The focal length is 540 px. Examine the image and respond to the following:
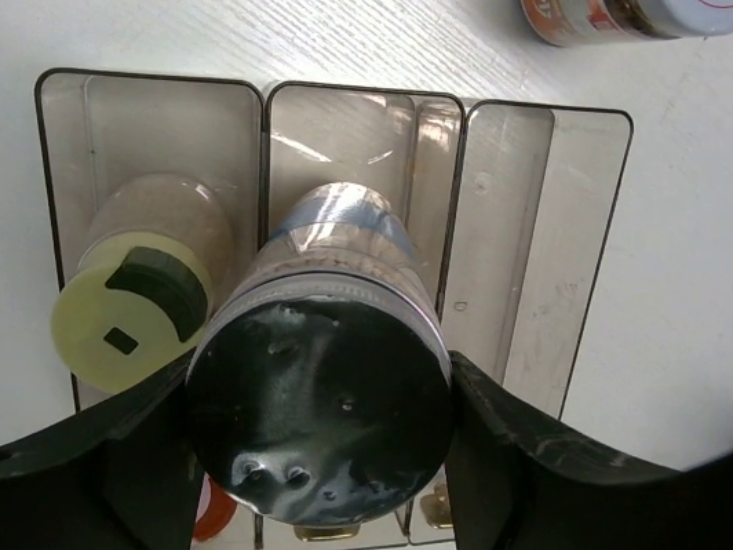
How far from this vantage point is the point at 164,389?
109 mm

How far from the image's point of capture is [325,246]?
133mm

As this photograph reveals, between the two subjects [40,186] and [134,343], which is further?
[40,186]

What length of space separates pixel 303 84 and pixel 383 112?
41 millimetres

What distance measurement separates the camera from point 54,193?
248mm

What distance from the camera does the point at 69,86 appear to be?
0.772 feet

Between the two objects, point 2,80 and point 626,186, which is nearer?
point 2,80

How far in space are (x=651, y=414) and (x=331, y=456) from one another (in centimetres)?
35.4

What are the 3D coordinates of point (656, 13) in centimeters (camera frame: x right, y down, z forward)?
(10.1, -9.1, 19.5)

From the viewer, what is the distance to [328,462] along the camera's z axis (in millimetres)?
106

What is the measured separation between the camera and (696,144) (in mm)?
318

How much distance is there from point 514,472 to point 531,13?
0.796ft

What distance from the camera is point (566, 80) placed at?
11.32 inches

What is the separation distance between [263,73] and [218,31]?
0.026 m

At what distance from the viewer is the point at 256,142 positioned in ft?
0.857

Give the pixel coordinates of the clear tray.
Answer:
(577, 240)

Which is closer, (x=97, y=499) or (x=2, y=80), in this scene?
(x=97, y=499)

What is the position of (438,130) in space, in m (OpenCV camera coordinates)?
(0.037, -0.073, 0.280)
